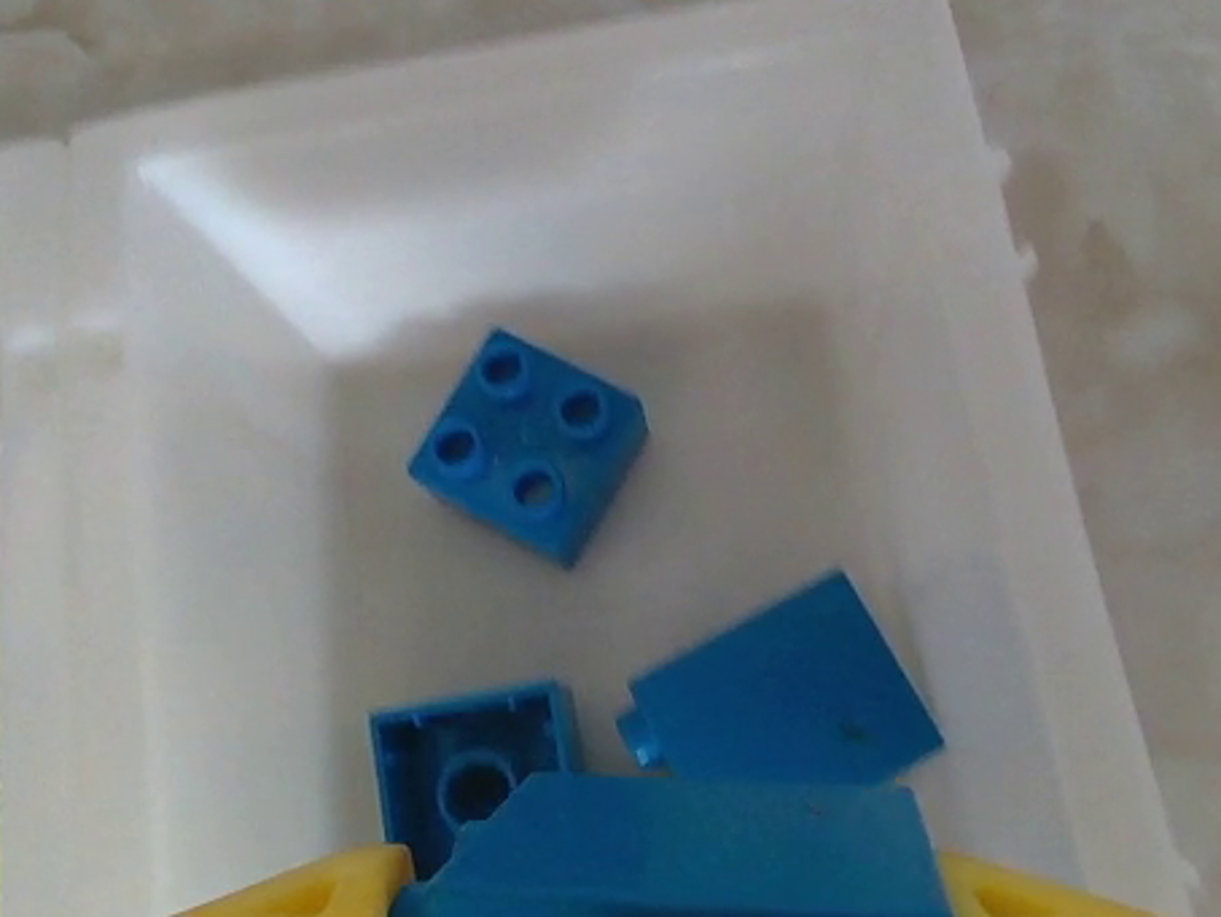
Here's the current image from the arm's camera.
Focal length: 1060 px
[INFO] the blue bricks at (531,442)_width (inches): 1.3
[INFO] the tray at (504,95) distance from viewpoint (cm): 13.9
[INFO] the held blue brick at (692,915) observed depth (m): 0.068
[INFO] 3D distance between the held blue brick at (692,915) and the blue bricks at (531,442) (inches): 4.9
